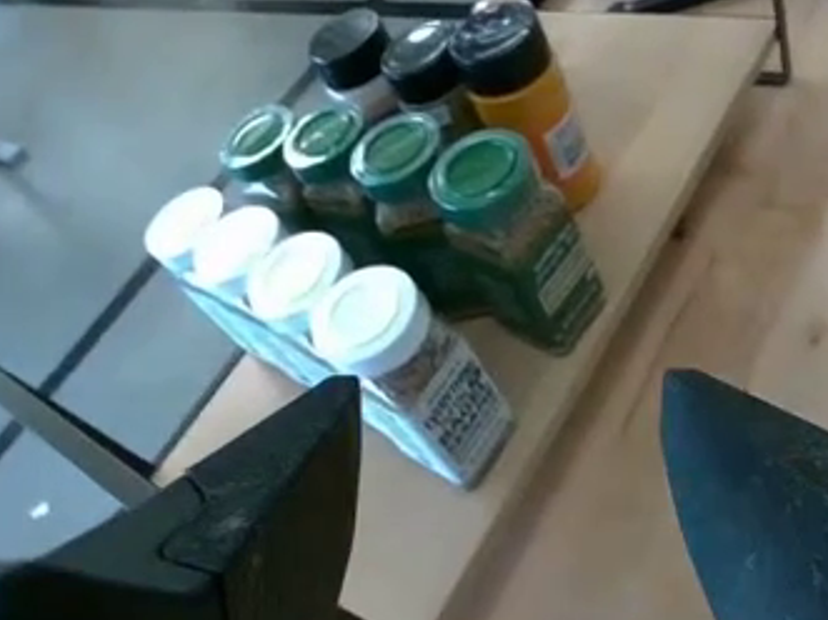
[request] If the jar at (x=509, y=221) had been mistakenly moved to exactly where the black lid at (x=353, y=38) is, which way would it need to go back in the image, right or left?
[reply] Right
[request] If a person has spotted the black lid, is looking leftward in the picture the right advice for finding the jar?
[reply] No
